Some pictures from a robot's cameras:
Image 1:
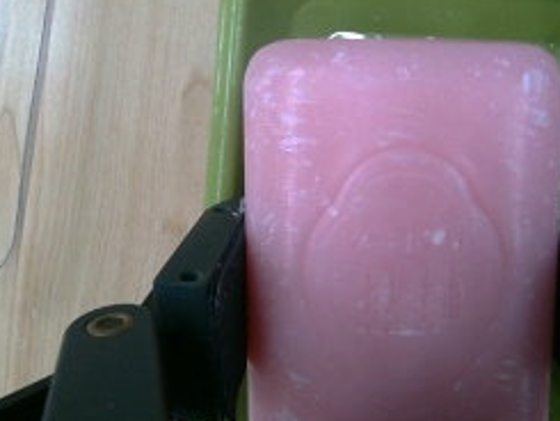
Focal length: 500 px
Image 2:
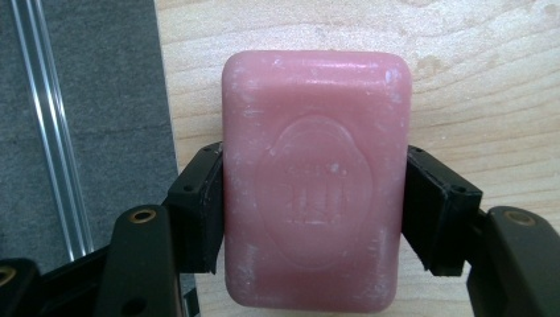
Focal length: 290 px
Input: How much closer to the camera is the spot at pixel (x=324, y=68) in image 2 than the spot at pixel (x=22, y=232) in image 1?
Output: 0.092 metres
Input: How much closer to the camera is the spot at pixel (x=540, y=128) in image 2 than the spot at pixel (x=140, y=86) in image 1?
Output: 0.048 metres
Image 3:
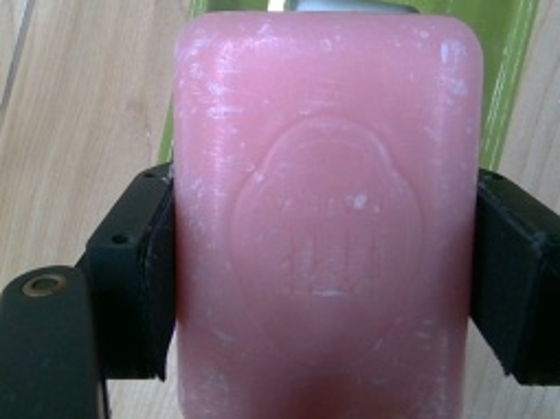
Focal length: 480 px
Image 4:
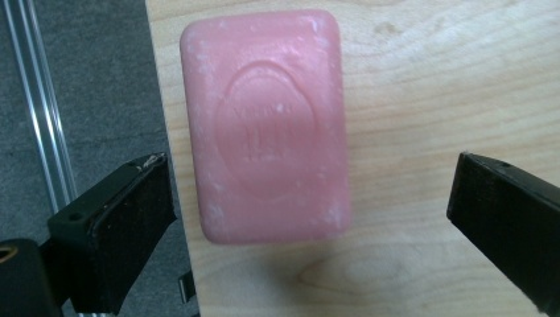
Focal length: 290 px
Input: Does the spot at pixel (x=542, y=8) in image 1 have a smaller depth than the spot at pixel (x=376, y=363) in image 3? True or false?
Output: False
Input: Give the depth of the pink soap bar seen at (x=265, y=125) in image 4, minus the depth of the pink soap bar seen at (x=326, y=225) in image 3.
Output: 0.023 metres
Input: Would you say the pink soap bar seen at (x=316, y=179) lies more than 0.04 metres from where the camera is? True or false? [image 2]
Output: True
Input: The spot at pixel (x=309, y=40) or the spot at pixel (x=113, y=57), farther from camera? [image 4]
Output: The spot at pixel (x=113, y=57)
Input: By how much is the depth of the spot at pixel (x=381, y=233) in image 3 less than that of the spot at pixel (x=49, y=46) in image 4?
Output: 0.731 metres
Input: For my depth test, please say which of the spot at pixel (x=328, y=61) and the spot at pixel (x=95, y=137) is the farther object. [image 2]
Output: The spot at pixel (x=95, y=137)
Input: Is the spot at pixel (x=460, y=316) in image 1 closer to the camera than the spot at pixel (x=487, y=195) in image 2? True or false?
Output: True
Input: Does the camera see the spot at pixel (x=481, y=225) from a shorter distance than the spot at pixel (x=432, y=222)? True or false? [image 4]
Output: True
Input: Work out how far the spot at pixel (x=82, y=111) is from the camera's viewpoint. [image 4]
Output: 0.818 metres
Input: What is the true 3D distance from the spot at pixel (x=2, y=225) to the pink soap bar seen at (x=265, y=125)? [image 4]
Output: 1.175 metres
